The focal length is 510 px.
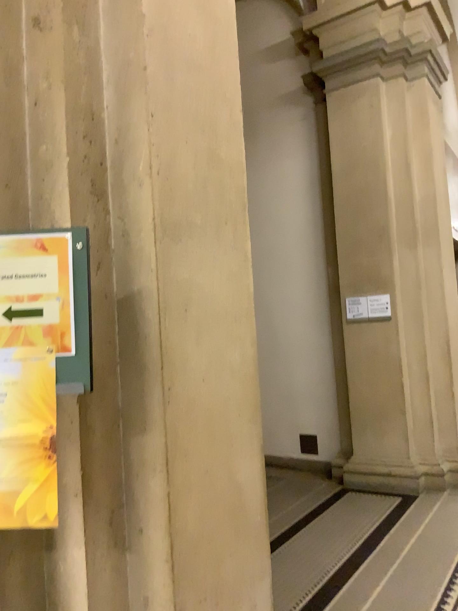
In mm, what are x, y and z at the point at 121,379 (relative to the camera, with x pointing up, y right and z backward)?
(-231, -330, -1552)

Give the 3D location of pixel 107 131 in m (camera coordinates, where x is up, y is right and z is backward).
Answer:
(0.54, -0.39, -1.61)

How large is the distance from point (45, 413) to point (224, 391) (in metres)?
0.67

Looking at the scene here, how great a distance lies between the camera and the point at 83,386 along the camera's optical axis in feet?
4.06

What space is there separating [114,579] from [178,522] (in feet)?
0.83

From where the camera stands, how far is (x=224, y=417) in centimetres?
172

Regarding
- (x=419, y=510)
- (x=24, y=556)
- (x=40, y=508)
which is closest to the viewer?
(x=40, y=508)

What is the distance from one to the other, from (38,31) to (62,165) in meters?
0.45

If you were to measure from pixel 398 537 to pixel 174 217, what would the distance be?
3.11 metres

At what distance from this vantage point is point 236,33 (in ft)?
6.96

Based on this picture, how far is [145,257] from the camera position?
59.4 inches

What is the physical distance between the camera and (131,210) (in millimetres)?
1534

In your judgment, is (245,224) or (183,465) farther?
(245,224)

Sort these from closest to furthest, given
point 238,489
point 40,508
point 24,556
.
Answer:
point 40,508
point 24,556
point 238,489

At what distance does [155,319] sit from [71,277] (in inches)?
13.2

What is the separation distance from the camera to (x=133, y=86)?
1.54 metres

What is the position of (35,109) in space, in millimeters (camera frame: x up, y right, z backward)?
(597, -598, -1570)

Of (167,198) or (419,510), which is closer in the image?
(167,198)

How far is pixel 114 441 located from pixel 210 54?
1377 millimetres

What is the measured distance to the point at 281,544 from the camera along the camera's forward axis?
3625 millimetres

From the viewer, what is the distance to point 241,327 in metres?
1.85

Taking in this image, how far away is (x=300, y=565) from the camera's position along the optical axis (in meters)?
3.28

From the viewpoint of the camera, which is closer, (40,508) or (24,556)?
(40,508)
